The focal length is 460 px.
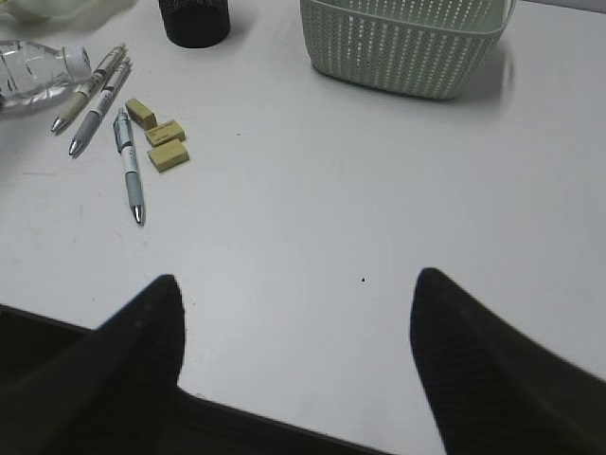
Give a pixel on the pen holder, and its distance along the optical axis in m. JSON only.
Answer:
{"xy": [195, 24], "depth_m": 0.515}

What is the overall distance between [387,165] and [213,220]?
0.170 metres

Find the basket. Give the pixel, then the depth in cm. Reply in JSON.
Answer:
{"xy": [406, 47], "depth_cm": 43.7}

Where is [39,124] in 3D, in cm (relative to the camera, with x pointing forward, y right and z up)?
(45.8, -25.9, 8.4)

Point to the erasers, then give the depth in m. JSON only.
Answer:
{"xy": [155, 142], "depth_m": 0.433}

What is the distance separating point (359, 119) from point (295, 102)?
0.069 meters

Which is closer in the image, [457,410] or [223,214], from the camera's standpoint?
[457,410]

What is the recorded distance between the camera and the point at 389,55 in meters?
0.450

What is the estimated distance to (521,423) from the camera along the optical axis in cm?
6.9

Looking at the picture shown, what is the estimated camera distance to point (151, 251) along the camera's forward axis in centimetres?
37.9

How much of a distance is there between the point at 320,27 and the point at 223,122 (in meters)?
0.132

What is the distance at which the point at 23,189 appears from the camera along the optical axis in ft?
1.352

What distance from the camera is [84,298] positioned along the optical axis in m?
0.355

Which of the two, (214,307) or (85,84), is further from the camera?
(85,84)

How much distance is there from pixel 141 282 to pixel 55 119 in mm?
214

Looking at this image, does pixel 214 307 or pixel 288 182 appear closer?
pixel 214 307

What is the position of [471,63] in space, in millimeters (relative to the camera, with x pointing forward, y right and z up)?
(441, 157, 138)

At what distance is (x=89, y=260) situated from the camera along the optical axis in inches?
14.69

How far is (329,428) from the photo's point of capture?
1.003 feet

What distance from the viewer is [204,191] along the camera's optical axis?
41.5cm
